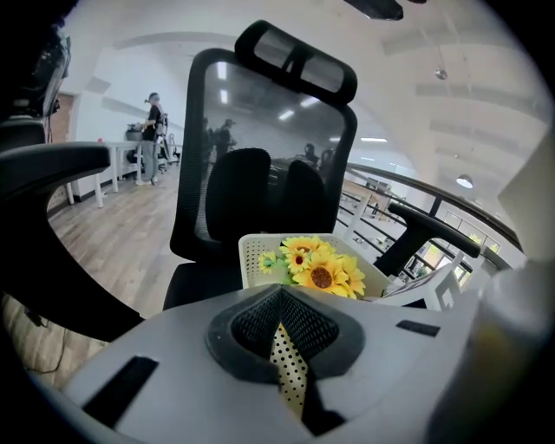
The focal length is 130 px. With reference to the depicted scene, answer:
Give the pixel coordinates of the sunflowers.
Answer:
[321,270]

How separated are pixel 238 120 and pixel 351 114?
0.383 metres

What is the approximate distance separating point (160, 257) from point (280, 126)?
3.495 ft

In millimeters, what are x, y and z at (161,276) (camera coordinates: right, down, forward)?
(-723, 346, 610)

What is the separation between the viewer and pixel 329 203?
15.16 inches

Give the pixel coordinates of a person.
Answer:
(154,130)

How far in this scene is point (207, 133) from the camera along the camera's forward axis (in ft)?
0.728

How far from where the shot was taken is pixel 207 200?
25.3 centimetres

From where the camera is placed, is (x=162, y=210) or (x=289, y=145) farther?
(x=162, y=210)

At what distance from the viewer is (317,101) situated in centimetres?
30.5

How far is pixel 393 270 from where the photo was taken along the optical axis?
0.262 m

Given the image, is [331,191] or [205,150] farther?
[331,191]

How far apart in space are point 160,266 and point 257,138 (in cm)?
96.6

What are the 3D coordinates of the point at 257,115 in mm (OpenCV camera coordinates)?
(-49, -244, 256)

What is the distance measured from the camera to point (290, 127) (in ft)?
0.964

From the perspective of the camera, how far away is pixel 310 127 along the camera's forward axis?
31.5 cm

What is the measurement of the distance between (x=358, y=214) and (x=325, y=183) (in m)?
1.004

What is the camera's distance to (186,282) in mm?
245

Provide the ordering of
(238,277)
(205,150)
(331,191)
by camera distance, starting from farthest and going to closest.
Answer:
(331,191), (238,277), (205,150)
